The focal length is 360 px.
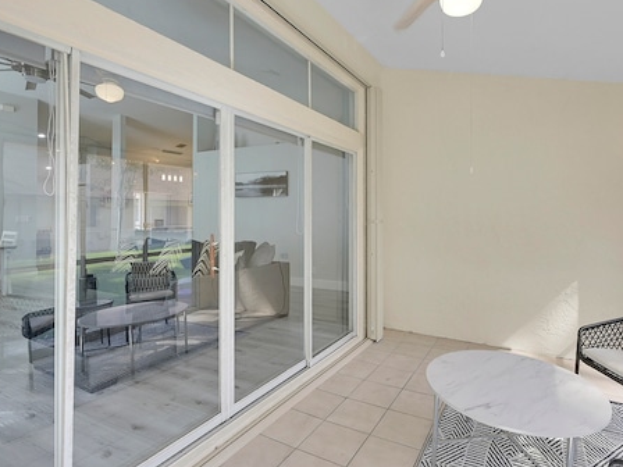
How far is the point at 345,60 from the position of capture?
3449mm

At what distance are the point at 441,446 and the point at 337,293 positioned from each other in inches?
71.5

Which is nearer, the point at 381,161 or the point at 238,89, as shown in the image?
the point at 238,89

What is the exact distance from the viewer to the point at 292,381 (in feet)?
10.1

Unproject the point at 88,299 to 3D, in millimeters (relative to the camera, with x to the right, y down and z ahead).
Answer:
(-1053, 308, 1923)

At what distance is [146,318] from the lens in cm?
235

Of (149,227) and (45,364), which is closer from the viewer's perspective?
(45,364)

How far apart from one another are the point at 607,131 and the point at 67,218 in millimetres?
4327

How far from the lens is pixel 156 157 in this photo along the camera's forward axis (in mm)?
2200

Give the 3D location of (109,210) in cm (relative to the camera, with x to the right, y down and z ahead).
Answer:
(-101, -13, 198)

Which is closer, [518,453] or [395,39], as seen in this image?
[518,453]

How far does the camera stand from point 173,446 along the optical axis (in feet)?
7.38

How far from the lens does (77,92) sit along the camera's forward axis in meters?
1.69

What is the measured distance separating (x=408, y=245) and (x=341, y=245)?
37.9 inches

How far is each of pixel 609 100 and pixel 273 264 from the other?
3602 mm

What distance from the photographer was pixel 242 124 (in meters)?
2.58

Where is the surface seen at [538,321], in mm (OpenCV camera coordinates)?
(2421, 932, 3594)

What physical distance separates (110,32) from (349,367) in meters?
3.13

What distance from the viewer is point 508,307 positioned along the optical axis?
12.3 ft

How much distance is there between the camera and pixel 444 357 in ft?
7.99

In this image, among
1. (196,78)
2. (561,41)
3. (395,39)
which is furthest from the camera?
(395,39)

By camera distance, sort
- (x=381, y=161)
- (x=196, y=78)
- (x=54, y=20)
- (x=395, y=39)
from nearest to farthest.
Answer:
(x=54, y=20)
(x=196, y=78)
(x=395, y=39)
(x=381, y=161)

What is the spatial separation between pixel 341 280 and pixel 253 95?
2141 mm
